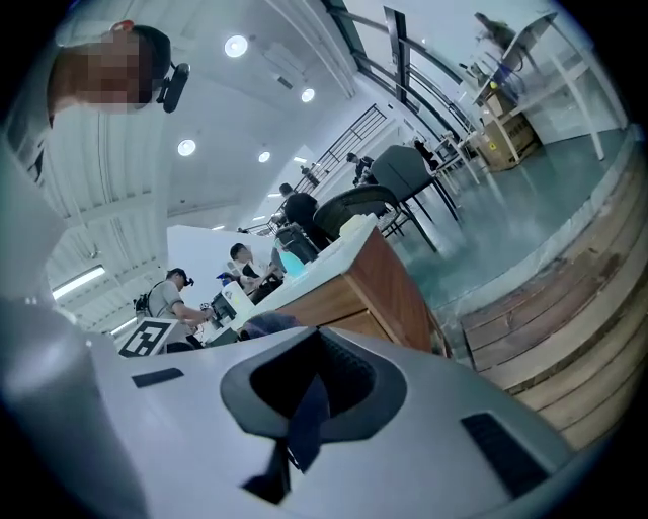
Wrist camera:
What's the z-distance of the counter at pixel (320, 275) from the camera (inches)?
9.4 in

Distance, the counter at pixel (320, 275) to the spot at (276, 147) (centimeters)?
667.4 cm

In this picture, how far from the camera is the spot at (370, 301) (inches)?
9.0 in

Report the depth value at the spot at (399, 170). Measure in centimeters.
108.6 cm

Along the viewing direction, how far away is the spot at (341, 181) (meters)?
5.704 m

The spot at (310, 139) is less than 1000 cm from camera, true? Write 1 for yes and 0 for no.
1

